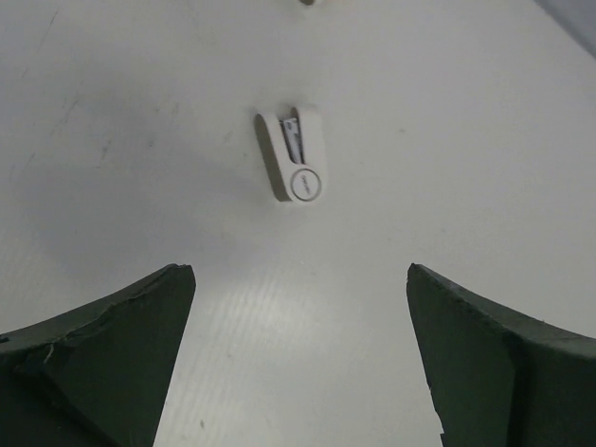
Question: Which is the more distant of the point at [91, 305] and the point at [330, 240]?
Answer: The point at [330, 240]

Question: How far does the point at [50, 66] lie from the point of view of this shot?
Answer: 20.4 centimetres

Question: Of the point at [556, 152] and the point at [381, 64], which one is farther from the camera?
Answer: The point at [556, 152]

Question: Depth reading at the point at [210, 153]?
Answer: 23.7 centimetres

Question: Give me the depth of the point at [230, 232].
Answer: 24.4 centimetres

Question: Measure the straight-line distance from the point at [556, 152] to the point at [210, 153].
Answer: 32.5 centimetres

